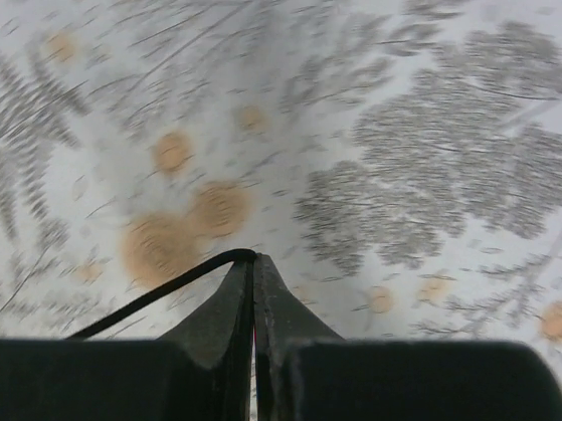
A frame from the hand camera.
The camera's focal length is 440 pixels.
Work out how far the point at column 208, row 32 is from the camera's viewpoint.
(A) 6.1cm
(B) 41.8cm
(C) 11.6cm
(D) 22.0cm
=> D
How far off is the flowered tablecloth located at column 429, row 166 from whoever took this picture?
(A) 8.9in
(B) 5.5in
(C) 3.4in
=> A
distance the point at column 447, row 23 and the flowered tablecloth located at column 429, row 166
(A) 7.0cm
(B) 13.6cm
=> A
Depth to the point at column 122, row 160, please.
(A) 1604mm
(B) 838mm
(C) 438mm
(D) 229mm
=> D
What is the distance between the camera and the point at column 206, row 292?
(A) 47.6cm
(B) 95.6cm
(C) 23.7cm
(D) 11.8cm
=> C
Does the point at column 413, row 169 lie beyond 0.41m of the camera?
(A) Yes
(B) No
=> B
